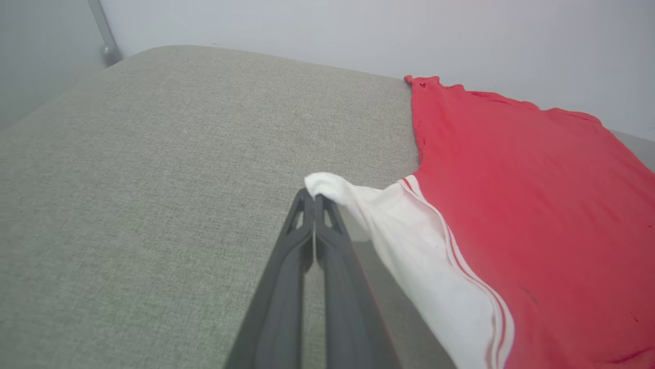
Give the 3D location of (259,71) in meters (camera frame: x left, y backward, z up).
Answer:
(0.096, -0.359, 0.150)

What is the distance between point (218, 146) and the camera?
23.0 cm

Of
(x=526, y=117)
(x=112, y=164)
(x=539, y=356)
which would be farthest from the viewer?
(x=526, y=117)

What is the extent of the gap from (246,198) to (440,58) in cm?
55.3

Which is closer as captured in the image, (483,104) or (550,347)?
(550,347)

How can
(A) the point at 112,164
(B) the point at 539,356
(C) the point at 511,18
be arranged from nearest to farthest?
(B) the point at 539,356 → (A) the point at 112,164 → (C) the point at 511,18

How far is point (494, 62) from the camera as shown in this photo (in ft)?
1.787

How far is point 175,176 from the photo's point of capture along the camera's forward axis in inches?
7.95

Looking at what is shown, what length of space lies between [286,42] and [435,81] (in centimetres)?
34.8

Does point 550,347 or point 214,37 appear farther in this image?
point 214,37

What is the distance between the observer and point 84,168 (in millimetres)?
199

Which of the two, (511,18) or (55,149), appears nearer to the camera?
(55,149)

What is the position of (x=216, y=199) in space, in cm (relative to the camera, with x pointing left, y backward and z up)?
(8.4, -19.3, -1.8)

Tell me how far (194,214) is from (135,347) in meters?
0.083

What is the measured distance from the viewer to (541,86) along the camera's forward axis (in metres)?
0.564

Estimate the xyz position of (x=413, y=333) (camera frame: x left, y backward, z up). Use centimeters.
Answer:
(-5.4, -15.3, -9.7)

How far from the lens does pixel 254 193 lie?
199 millimetres

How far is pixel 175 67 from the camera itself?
13.40 inches

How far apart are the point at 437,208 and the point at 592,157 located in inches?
11.03

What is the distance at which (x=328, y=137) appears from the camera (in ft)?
0.847

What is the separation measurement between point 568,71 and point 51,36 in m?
1.109

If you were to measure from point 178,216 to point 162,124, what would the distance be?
0.115 meters

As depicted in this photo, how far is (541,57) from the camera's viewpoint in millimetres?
523
